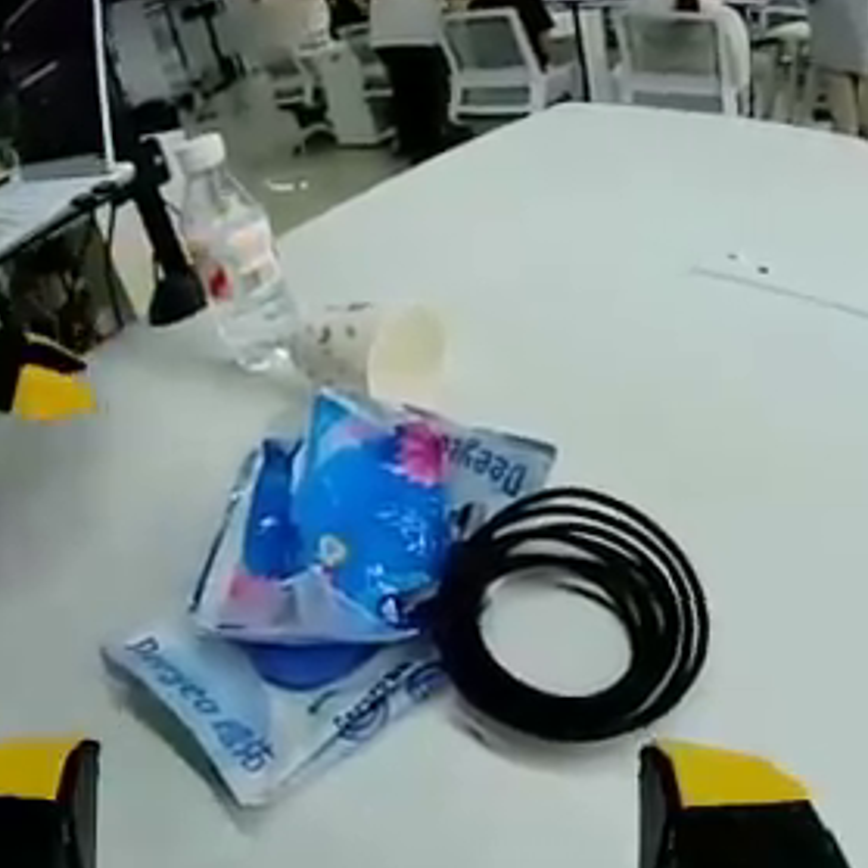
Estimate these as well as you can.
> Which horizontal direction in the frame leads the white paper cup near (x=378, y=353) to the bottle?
Left
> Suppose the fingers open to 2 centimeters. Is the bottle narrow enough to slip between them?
No
